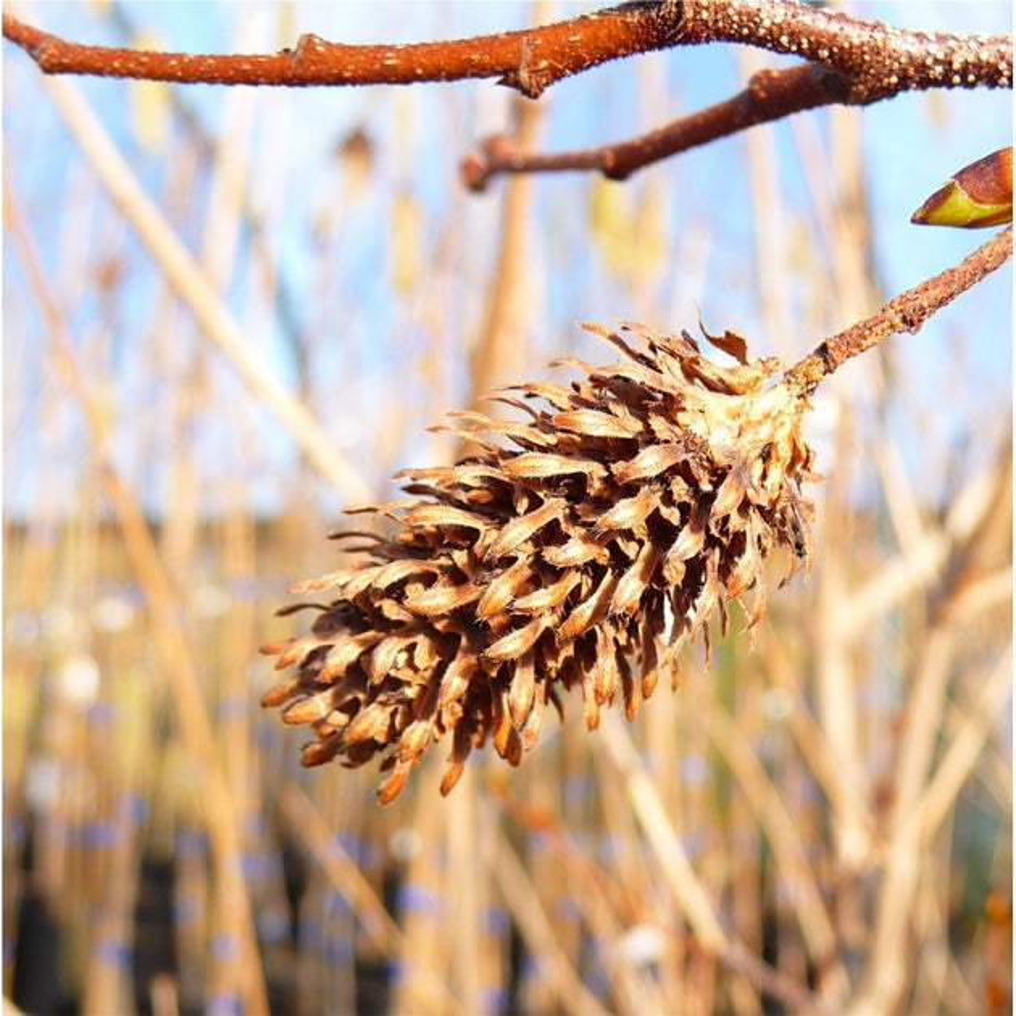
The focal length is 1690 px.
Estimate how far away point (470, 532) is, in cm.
7.6
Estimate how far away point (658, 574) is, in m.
0.07
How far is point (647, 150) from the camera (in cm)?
9.0
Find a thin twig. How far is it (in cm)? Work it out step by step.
Location: (674, 134)
Opposite edges: (465, 183), (849, 83)
Apparent size = √((849 - 465)² + (183 - 83)²) = 397 px
Physical size ≈ 2.0 cm
Distance = focal length · physical size / apparent size = 1690 · 2.0 / 397 = 8.5 cm
